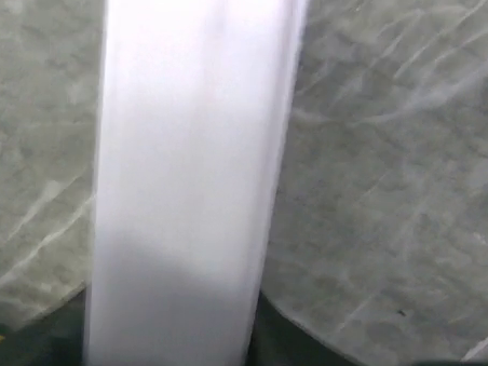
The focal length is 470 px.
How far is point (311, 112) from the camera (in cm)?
14.3
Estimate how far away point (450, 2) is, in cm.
12.6
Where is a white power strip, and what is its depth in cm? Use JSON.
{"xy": [204, 18], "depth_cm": 8.4}
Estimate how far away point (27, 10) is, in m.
0.160
